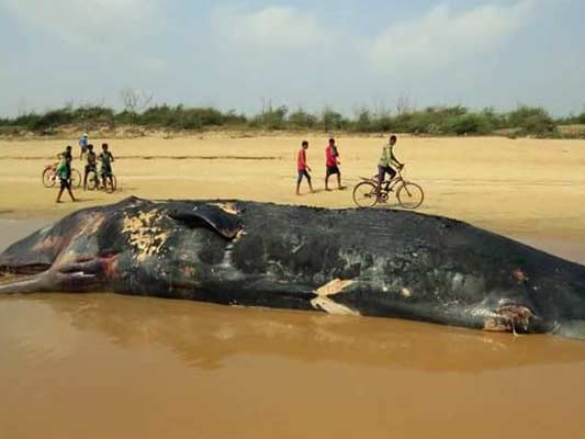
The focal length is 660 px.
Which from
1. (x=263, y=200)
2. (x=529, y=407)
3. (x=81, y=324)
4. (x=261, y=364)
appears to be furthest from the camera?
(x=263, y=200)

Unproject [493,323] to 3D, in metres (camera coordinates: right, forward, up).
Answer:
(1.80, 5.81, -0.93)

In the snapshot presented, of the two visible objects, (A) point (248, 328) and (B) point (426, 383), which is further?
(A) point (248, 328)

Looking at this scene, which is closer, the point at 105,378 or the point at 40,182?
the point at 105,378

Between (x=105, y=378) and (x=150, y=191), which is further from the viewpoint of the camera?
(x=150, y=191)

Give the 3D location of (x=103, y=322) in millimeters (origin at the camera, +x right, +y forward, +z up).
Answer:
(-1798, 6305, -978)

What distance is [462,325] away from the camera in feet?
19.4

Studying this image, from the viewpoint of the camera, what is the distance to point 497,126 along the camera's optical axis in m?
38.6

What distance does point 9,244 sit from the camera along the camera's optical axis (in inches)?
445

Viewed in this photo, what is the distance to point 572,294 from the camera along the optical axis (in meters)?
5.74

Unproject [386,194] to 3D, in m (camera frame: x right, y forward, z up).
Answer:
(2.77, 19.17, 0.73)

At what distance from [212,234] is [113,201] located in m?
13.8

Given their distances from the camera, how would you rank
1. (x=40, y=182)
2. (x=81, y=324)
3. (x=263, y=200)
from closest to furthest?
1. (x=81, y=324)
2. (x=263, y=200)
3. (x=40, y=182)

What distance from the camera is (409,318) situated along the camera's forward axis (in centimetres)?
614

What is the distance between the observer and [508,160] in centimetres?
2838

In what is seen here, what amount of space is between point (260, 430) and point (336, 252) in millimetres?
2741

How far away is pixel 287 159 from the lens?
3099 cm

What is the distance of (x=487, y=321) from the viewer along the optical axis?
583 centimetres

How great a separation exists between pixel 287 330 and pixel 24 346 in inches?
87.7

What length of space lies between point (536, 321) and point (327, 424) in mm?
2630

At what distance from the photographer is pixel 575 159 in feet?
92.7

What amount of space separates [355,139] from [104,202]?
18.9 meters

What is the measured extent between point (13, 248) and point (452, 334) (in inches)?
226
